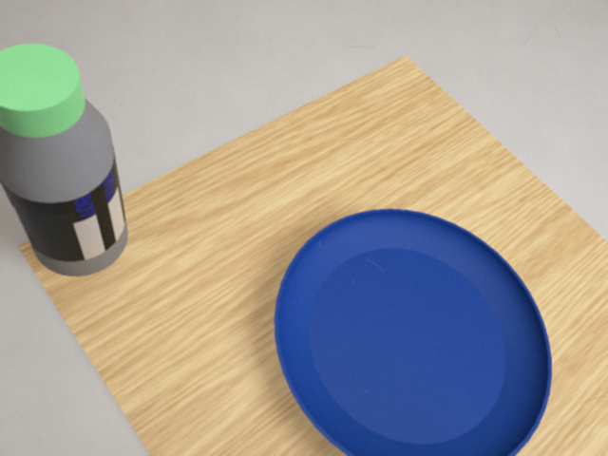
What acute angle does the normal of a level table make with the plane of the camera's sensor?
approximately 57°
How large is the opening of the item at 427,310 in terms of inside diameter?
approximately 128 mm
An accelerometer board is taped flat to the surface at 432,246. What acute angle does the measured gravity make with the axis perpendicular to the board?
approximately 23°
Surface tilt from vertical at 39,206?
approximately 0°
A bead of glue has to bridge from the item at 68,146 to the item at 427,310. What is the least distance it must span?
approximately 76 mm
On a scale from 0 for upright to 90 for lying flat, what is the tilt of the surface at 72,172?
approximately 23°
